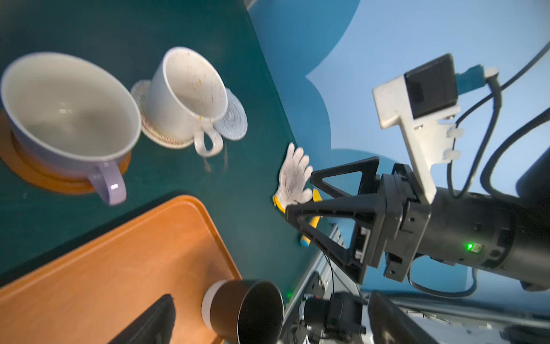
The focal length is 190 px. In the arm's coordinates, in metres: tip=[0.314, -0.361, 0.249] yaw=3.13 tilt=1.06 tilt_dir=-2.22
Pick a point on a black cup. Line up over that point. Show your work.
Black cup: at (251, 312)
Going straight down, the gripper lands at: (135, 274)
Gap right in the picture ~ 0.163 m
Gap up in the picture ~ -0.062 m
Picture right, in the arm's axes = (cos(yaw), sin(yaw)) = (cos(3.13), sin(3.13)) = (-1.000, 0.012)
Picture up, in the arm's axes = (-sin(yaw), cos(yaw)) = (-0.012, -1.000)
Move = gap right * picture right + gap up * picture up = 0.163 * (-1.000, 0.012) + (-0.062) * (-0.012, -1.000) = (-0.162, 0.064) m
New position = tip + move = (0.314, -0.361) + (-0.162, 0.064) = (0.152, -0.297) m
Distance to move = sqrt((-0.162)**2 + 0.064**2) = 0.174 m
Lined up before moving (within 0.02 m)? 0.174 >= 0.02, so no
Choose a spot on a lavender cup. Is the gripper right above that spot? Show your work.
Lavender cup: at (75, 119)
Going straight down, the gripper lands at: (135, 274)
Gap right in the picture ~ -0.091 m
Gap up in the picture ~ 0.162 m
Picture right, in the arm's axes = (cos(yaw), sin(yaw)) = (cos(3.13), sin(3.13)) = (-1.000, 0.012)
Picture up, in the arm's axes = (-sin(yaw), cos(yaw)) = (-0.012, -1.000)
Move = gap right * picture right + gap up * picture up = -0.091 * (-1.000, 0.012) + 0.162 * (-0.012, -1.000) = (0.089, -0.163) m
New position = tip + move = (0.314, -0.361) + (0.089, -0.163) = (0.403, -0.524) m
Distance to move = sqrt(0.089**2 + (-0.163)**2) = 0.186 m
Lined up (within 0.02 m)? 0.186 >= 0.02, so no
